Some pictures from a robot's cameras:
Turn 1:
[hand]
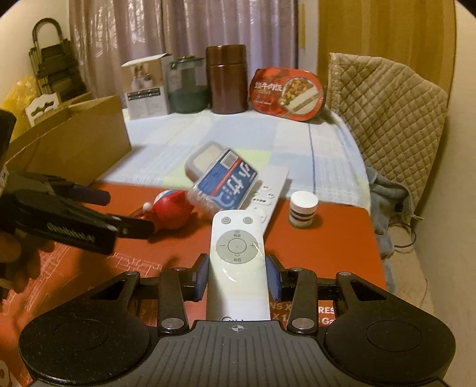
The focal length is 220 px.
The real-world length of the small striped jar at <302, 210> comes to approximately 4.4 cm.
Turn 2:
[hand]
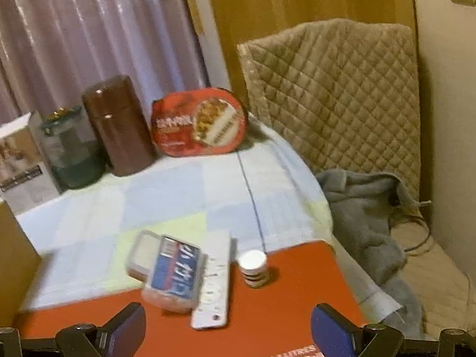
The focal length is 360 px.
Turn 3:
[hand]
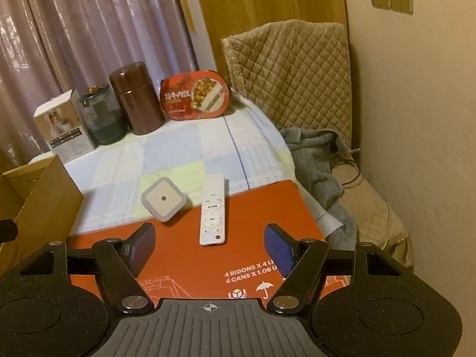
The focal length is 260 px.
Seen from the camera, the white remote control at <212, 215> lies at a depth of 41.2 cm.
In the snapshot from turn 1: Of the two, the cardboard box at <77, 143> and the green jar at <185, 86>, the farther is the green jar.
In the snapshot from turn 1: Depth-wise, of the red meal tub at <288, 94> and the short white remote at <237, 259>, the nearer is the short white remote.
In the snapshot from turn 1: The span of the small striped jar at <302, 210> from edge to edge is 3.0 cm.
